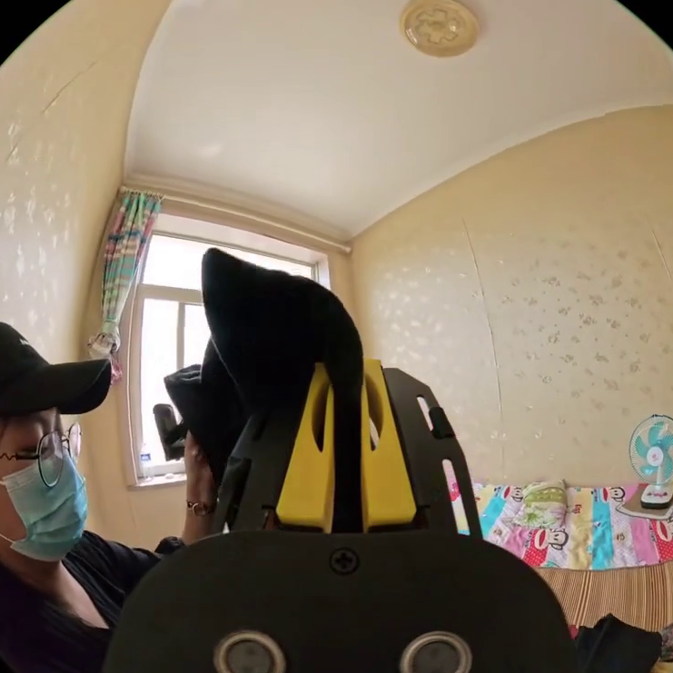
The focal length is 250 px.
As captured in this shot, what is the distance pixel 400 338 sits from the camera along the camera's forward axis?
226.7cm

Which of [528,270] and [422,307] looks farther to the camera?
[422,307]

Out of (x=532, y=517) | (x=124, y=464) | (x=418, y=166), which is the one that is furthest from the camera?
(x=418, y=166)

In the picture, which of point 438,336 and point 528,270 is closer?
point 528,270

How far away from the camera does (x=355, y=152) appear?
5.794 ft

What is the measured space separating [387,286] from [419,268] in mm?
374

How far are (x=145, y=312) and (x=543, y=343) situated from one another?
294.4 centimetres

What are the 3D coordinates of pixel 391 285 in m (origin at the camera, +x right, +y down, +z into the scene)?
(0.521, -0.486, 2.366)

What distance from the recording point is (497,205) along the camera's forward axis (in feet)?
5.223

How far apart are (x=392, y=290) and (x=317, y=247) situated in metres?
0.937

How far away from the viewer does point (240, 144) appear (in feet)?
5.341

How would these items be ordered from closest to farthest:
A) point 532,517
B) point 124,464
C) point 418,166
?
1. point 532,517
2. point 124,464
3. point 418,166

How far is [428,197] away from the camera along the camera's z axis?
6.789 ft

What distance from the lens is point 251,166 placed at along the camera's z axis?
1857 millimetres

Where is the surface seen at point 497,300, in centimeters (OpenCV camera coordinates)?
(114.7, -28.4, 161.2)

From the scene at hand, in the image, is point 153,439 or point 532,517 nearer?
point 532,517

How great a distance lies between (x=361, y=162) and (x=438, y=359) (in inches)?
68.90

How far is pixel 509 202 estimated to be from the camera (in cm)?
151.2

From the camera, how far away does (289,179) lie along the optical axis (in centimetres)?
204.0

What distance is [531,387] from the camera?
54.22 inches

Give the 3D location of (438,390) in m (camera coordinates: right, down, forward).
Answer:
(0.823, 0.422, 1.924)

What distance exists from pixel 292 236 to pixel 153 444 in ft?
7.474

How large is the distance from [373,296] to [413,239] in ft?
2.248
